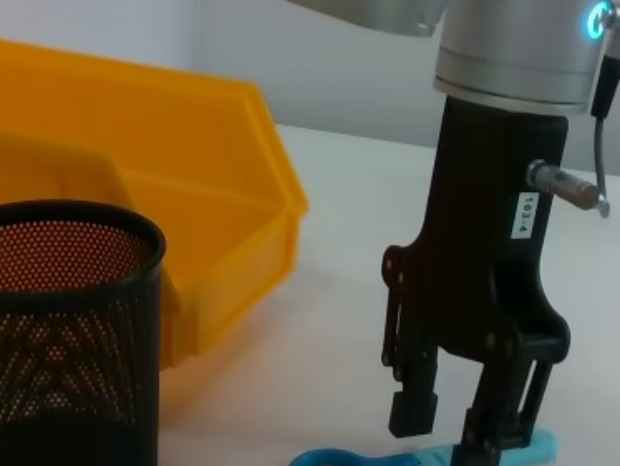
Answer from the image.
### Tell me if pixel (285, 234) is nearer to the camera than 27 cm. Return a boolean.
false

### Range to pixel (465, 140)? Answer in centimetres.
33.2

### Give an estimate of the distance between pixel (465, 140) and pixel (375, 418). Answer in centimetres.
17.0

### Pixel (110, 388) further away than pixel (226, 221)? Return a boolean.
false

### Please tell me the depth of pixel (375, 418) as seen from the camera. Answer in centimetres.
45.6

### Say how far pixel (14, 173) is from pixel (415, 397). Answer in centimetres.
19.0

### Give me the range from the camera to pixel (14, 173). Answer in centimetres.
42.4

